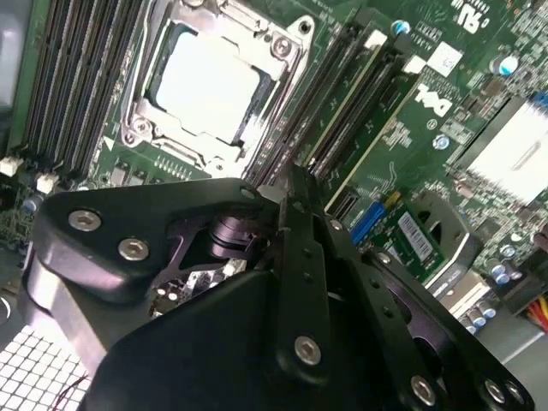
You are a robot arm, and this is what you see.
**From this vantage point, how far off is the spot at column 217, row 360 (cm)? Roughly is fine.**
about 6cm

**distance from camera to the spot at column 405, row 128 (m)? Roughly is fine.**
about 0.18m

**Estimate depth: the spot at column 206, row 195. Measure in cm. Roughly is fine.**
about 10cm

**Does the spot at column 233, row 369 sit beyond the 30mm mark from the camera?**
yes

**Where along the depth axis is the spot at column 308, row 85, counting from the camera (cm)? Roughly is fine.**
about 17cm

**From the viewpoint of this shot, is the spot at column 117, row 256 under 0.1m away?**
yes

